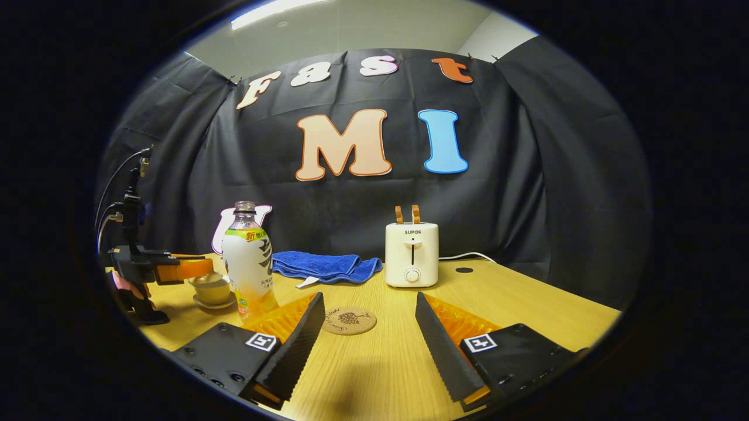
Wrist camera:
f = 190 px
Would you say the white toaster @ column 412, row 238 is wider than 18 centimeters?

no

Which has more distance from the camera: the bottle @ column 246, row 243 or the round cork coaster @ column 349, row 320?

The round cork coaster is more distant.

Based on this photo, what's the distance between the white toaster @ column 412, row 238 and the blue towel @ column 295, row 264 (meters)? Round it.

Somewhere around 0.36 meters.

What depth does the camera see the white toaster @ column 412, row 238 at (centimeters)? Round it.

Looks like 41 centimeters.

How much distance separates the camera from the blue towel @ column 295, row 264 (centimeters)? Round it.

It's 51 centimeters away.

